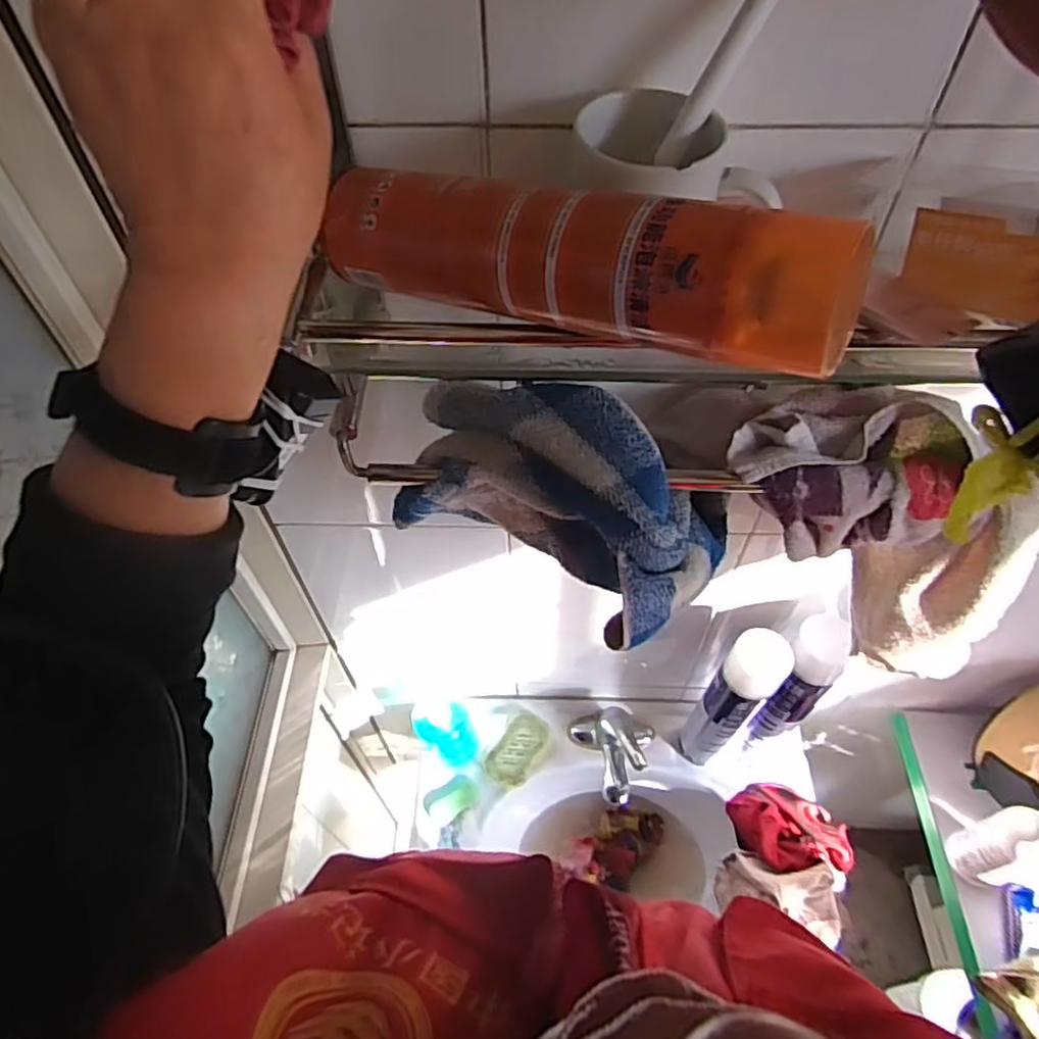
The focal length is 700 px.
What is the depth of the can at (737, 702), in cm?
88.3
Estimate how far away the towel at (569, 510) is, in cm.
50.2
